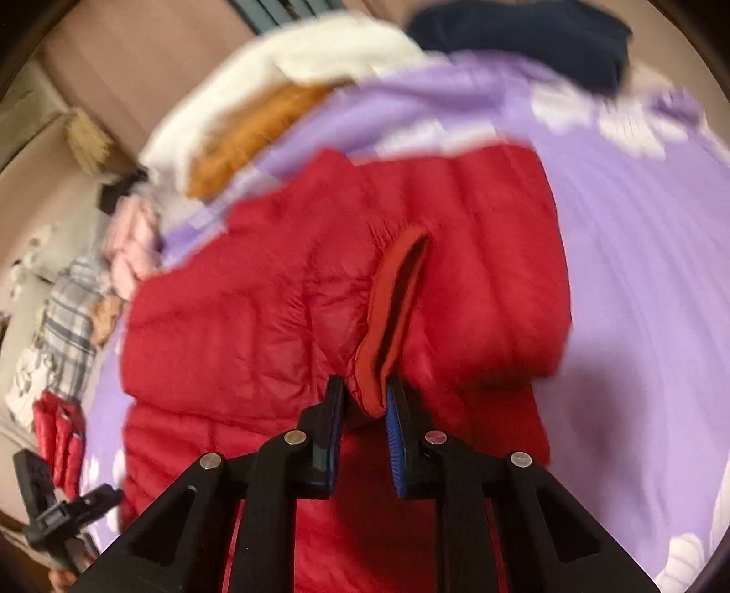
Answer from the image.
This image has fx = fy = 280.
- Tell me if the red cuff at pixel [393, 319] is nearer to the camera than 70 mm.
- no
- How far from the camera would you say the spot at pixel [258, 95] is?
- 323 mm.
- Which of the spot at pixel [395, 309] and the spot at pixel [287, 268] is the camera farther from?
- The spot at pixel [287, 268] sits farther back.
- Depth estimate for the spot at pixel [510, 118], please.
- Depth: 233 mm.
- Report the depth value at the spot at pixel [514, 344].
- The depth is 102 mm.
- How much distance separates the camera from the spot at pixel [218, 220]?
- Close to 453 mm.
- Are the camera and the spot at pixel [367, 330] separated by more than 60 mm?
- yes
- distance the spot at pixel [395, 309] and the red cuff at pixel [393, 319]
- Somewhere around 5 mm.
